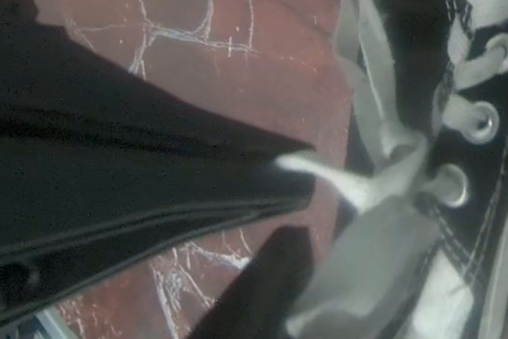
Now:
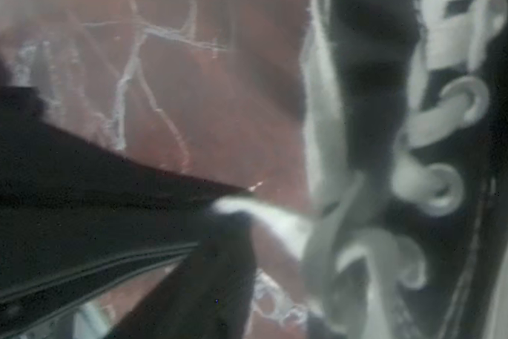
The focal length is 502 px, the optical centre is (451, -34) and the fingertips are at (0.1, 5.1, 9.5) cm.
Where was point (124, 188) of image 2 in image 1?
[170, 129]
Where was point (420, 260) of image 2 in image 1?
[463, 182]
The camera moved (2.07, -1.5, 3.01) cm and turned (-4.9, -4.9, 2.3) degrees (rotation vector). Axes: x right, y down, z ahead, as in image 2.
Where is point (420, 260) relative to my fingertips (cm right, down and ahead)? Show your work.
Match in image 1: (463, 182)
Lens distortion: small
Without the rotation = (463, 182) rotated by (4.9, 4.9, -2.3) degrees = (513, 132)
Disparity in y = 132 - 260 = -128 px
Pixels from centre = 132 - (-34) = 166 px
Depth = (focal length * move down - pixels from centre * move ahead) / disparity = (502 * (-1.5) - 166 * 3.01) / (-128) = (-753 - 499.66) / (-128) = -1252.66 / (-128) = 9.8 cm
Right of the camera ~ -0.6 cm
Down from the camera ~ 5.4 cm
From the fingertips = (right, down, depth) - fingertips = (-0.6, 5.4, 9.8) - (0.1, 5.1, 9.5) = (-0.7, 0.3, 0.3) cm
Between the fingers? yes
